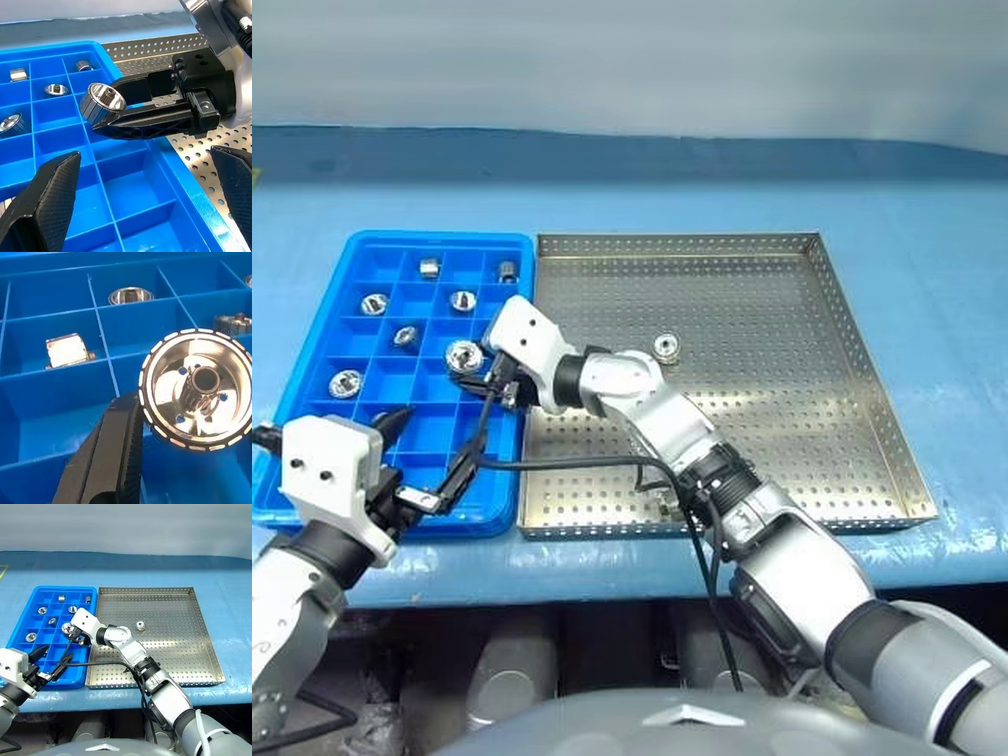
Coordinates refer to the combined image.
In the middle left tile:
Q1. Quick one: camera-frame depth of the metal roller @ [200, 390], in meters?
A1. Depth: 0.079 meters.

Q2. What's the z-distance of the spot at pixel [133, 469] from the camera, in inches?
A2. I'd estimate 2.8 inches.

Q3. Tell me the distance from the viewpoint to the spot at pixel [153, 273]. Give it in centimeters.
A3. Depth: 22.8 centimeters.

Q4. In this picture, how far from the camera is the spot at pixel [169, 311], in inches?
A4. I'd say 7.9 inches.

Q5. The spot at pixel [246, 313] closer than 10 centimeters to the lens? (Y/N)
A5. N.

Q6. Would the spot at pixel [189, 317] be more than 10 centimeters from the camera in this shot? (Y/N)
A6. Y.

